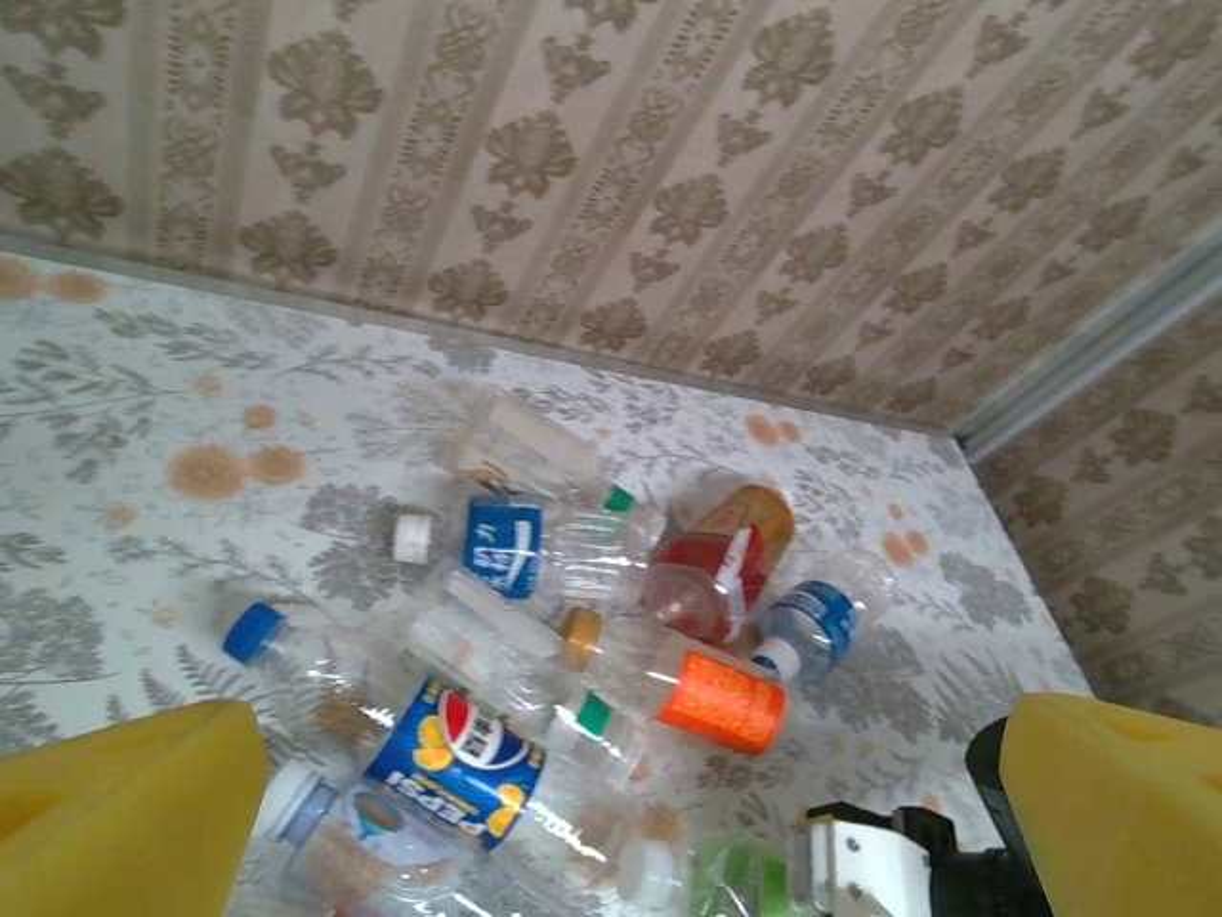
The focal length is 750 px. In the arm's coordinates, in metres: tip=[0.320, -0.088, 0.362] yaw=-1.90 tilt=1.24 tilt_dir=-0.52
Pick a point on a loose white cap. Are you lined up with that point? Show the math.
Loose white cap: pixel (411, 537)
Where the gripper would land if lowered straight down: below the image
Error right in the image ≈ 0.014 m
Error up in the image ≈ 0.237 m
Image right, in the arm's axes = (cos(yaw), sin(yaw)) = (cos(-1.90), sin(-1.90)) = (-0.323, -0.946)
Image up, in the arm's axes = (-sin(yaw), cos(yaw)) = (0.946, -0.323)
Move = error right × image right + error up × image up = 0.014 × (-0.323, -0.946) + 0.237 × (0.946, -0.323) = (0.220, -0.090) m
Goal = tip + move = (0.320, -0.088) + (0.220, -0.090) = (0.540, -0.178) m
Distance to move = √(0.220² + (-0.090)²) = 0.238 m
Lined up (within 0.02 m)? 0.238 ≥ 0.02, so no
